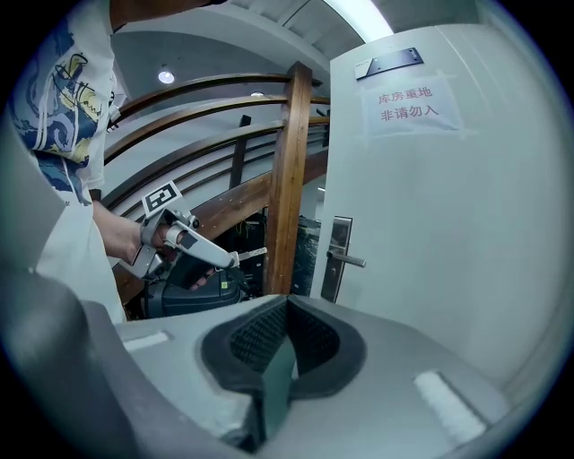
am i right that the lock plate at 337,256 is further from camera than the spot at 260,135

no

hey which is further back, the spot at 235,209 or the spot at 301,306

the spot at 235,209

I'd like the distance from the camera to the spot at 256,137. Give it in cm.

203 cm

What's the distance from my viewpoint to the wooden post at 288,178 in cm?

75 cm

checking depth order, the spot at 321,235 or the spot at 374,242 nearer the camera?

the spot at 374,242

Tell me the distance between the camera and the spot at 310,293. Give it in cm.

55 cm

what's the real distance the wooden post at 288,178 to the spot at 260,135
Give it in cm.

191 cm

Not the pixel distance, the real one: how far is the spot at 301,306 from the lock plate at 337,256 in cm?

33 cm

